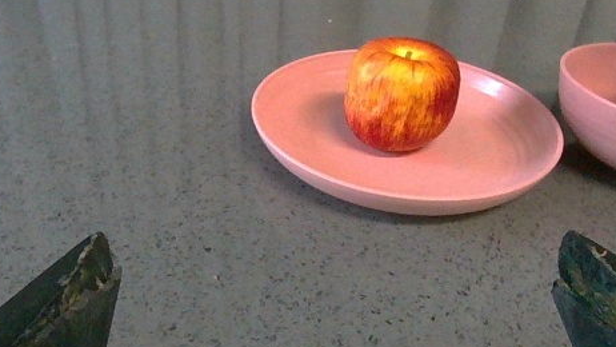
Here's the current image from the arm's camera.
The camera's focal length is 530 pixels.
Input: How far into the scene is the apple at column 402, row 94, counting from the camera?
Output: The depth is 30.4 centimeters.
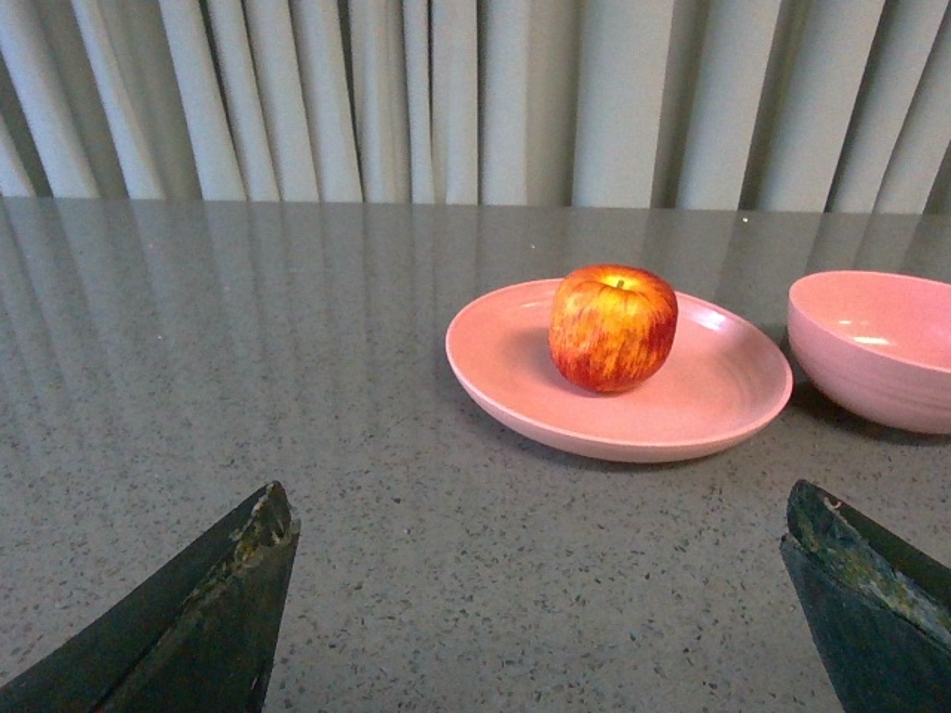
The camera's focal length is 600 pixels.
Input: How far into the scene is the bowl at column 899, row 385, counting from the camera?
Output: The depth is 28.2 centimeters.
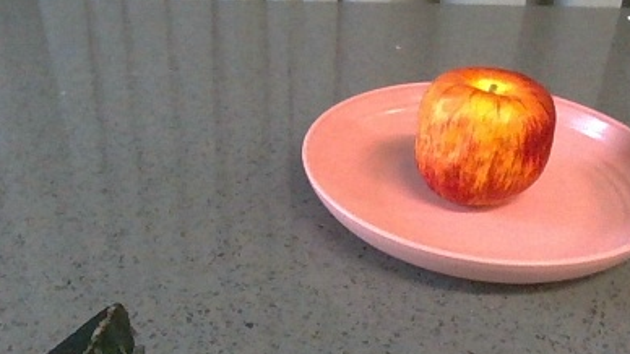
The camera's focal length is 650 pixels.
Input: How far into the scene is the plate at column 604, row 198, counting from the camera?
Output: The depth is 34.9 centimeters.
